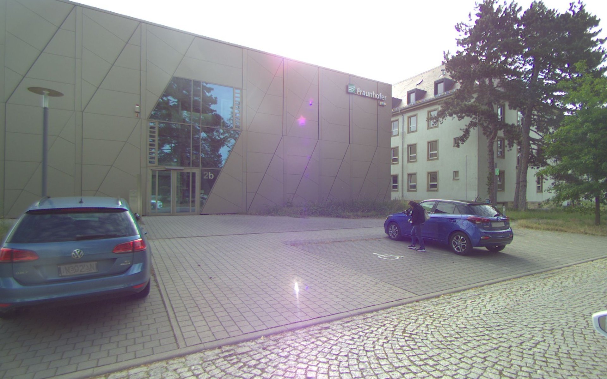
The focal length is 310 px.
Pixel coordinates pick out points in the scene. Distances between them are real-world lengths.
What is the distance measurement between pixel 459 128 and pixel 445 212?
27.4m

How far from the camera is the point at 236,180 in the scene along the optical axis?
61.8 feet

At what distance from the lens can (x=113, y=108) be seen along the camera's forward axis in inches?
615

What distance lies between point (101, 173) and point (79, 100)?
135 inches

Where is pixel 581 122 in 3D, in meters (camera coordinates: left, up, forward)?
(-12.85, 3.10, 14.49)

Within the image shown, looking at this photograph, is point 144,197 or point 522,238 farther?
point 144,197

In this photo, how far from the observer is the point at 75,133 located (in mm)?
14826

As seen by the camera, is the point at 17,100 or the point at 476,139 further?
the point at 476,139

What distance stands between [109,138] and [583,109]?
23949 mm

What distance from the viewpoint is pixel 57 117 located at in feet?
47.6

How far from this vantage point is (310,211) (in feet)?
62.4

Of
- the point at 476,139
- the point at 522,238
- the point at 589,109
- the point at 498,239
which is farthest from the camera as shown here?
the point at 476,139

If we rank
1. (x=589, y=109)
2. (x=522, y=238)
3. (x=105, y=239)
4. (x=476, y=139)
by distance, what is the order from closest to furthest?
(x=105, y=239) → (x=522, y=238) → (x=589, y=109) → (x=476, y=139)

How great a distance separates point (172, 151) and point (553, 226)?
123 ft

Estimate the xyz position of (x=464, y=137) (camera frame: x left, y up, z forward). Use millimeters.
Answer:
(-15499, 5150, 30468)

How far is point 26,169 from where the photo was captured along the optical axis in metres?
14.0

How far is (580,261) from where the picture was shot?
7.82 meters

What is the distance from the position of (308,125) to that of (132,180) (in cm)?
1128

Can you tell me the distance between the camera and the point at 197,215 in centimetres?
1600

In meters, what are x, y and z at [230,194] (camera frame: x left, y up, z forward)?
(4.49, -0.16, 18.60)

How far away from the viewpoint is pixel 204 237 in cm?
958

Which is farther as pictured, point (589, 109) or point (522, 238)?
point (589, 109)

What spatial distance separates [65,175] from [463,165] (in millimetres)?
32862
